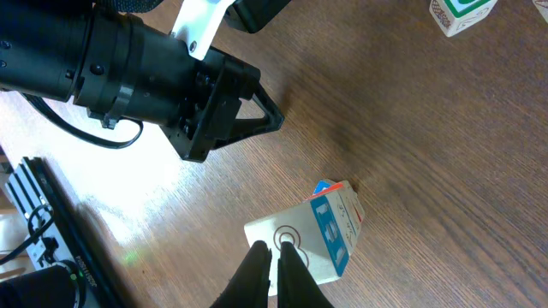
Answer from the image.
Q1. How much distance lies between the spot at pixel [501, 26] and the black rail seen at [72, 228], point to point? (in centimeters)
A1. ~50.4 centimeters

Q2. I want to know how far the spot at pixel [186, 145] is from the spot at pixel [539, 97]. (in centimeters)
A2. ~24.7 centimeters

Q3. Which is farther out, the black rail seen at [72, 228] or the spot at pixel [298, 34]?
A3. The black rail seen at [72, 228]

Q4. So is the spot at pixel [539, 97] further from the camera than 40 centimeters, would you say? (Y/N)
A4. N

Q5. Give me the range from the camera to the spot at pixel [501, 26]. (in centimeters)
A5. ~20.8 centimeters

Q6. What's the distance from my viewpoint to the spot at pixel [72, 59]? (in centimeters)
A6. ~13.0 centimeters

Q7. For this image, determine the depth of the spot at pixel [415, 50]. (in centimeters)
A7. ~22.9 centimeters

Q8. What's the distance to the spot at pixel [406, 78] from the camera position? (in centimeters)
A8. ~23.0 centimeters

